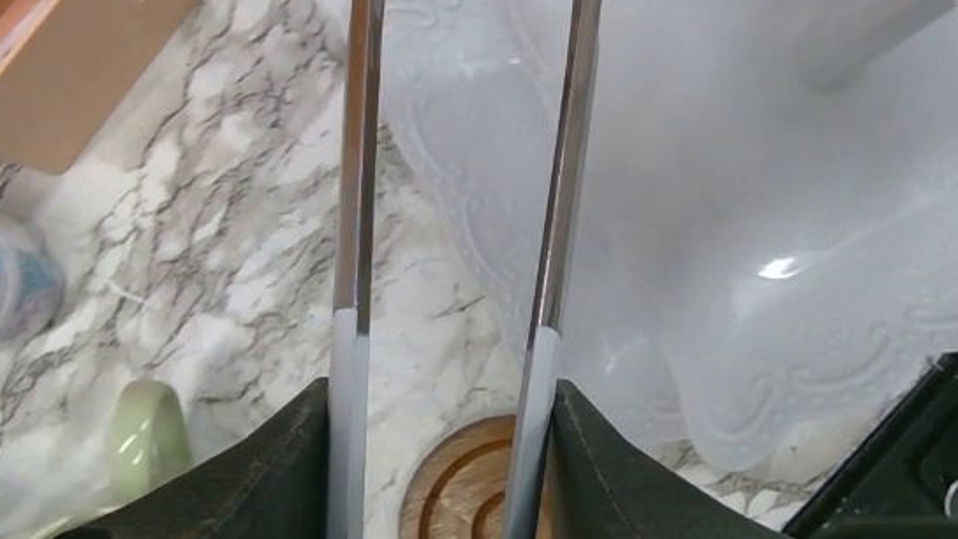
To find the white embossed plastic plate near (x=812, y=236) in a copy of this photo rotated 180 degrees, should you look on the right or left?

left

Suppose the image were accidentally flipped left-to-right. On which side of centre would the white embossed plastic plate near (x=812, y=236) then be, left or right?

left

